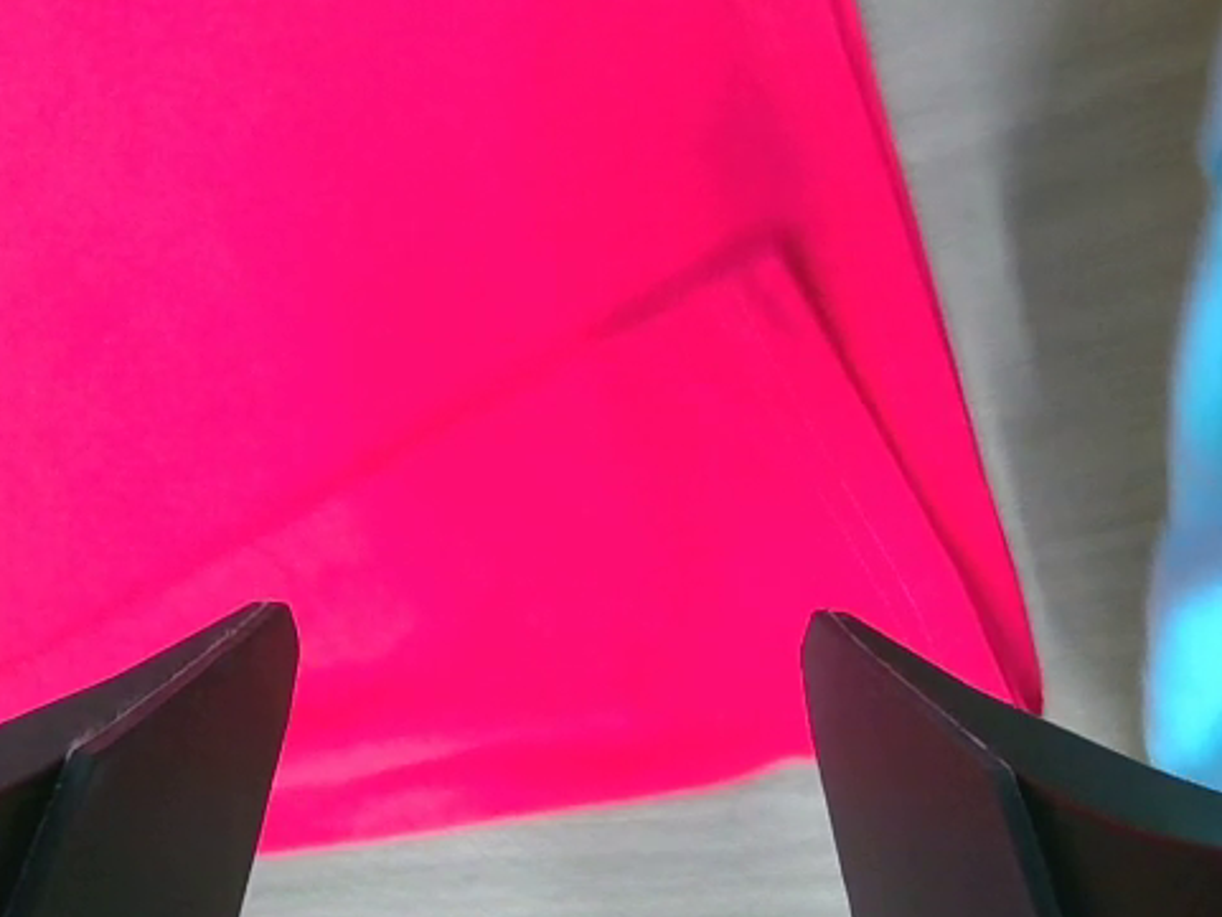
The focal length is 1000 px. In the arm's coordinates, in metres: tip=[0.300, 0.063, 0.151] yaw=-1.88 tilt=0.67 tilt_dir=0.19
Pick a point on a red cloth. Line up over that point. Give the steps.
Red cloth: at (430, 275)
Where the gripper would land: (727, 439)
Offset right in the picture ~ -0.087 m
Offset up in the picture ~ 0.040 m
Picture right, in the arm's axes = (cos(yaw), sin(yaw)) = (cos(-1.88), sin(-1.88)) = (-0.304, -0.953)
Picture up, in the arm's axes = (-sin(yaw), cos(yaw)) = (0.953, -0.304)
Move = offset right * picture right + offset up * picture up = -0.087 * (-0.304, -0.953) + 0.040 * (0.953, -0.304) = (0.065, 0.071) m
New position = tip + move = (0.300, 0.063) + (0.065, 0.071) = (0.365, 0.134) m
Distance to move = sqrt(0.065**2 + 0.071**2) = 0.096 m
Already lined up (within 0.02 m)? 0.096 >= 0.02, so no
